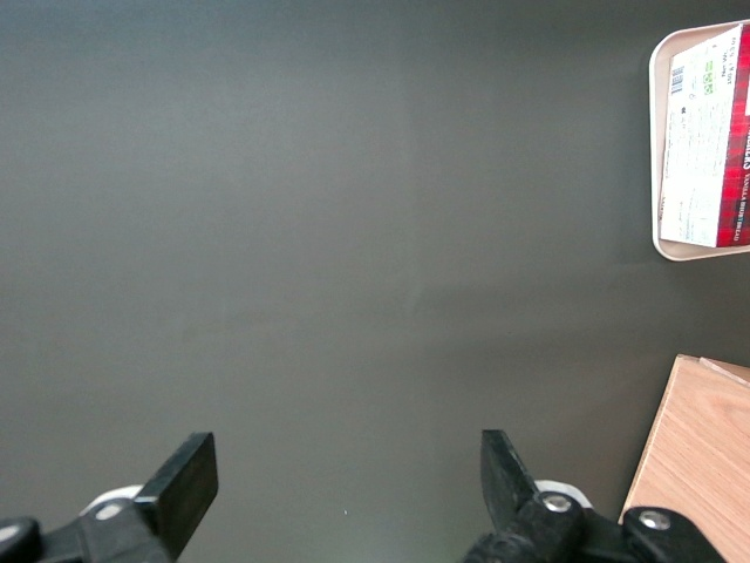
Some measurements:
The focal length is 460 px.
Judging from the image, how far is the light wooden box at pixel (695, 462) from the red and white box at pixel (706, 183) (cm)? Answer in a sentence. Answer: The light wooden box at pixel (695, 462) and the red and white box at pixel (706, 183) sit about 31.7 centimetres from each other.
